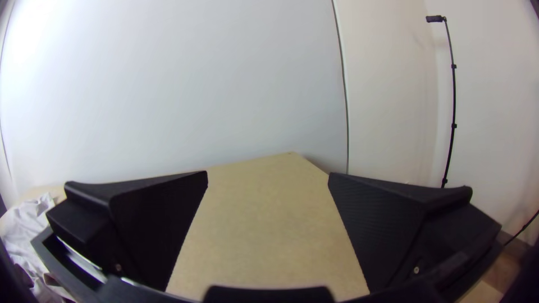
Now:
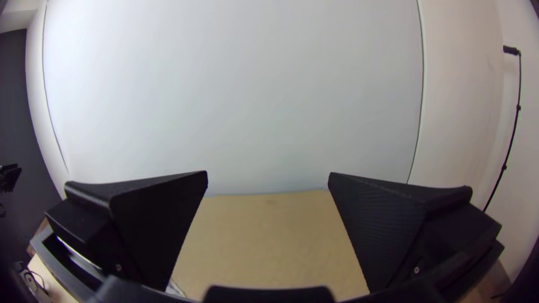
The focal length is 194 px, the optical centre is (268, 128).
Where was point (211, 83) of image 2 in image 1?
[135, 56]
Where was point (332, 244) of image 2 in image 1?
[260, 199]
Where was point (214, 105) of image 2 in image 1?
[136, 77]
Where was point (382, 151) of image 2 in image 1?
[308, 118]
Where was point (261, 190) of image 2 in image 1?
[183, 170]
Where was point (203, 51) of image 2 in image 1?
[132, 29]
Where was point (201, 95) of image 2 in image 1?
[126, 68]
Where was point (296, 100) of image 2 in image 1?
[210, 67]
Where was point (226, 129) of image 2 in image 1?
[145, 100]
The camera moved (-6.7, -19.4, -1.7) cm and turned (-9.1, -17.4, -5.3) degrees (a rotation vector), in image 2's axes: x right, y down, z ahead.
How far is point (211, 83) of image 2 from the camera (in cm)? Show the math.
Same point in image 1: (135, 56)
Lens distortion: too large to triangulate
Depth: about 51.9 cm
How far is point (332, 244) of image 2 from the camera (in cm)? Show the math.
Same point in image 1: (260, 199)
Lens distortion: too large to triangulate
Depth: about 38.1 cm
